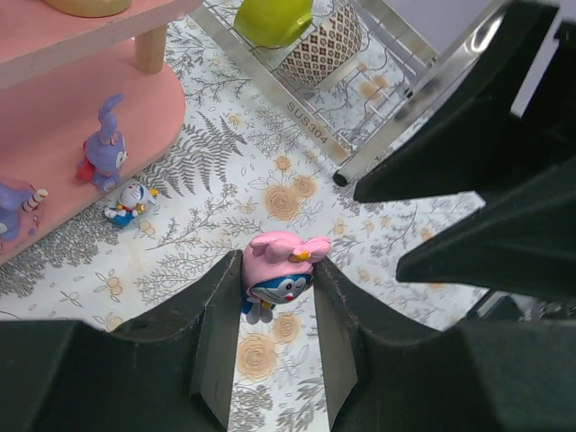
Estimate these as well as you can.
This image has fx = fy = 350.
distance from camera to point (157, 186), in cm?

The camera is 36 cm from point (157, 186).

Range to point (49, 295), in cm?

It's 29 cm away.

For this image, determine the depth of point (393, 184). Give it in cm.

I'd estimate 19 cm.

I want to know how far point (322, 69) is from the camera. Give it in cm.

Around 41 cm.

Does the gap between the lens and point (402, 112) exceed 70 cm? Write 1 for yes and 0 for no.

0

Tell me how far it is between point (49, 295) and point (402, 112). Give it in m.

~0.36 m

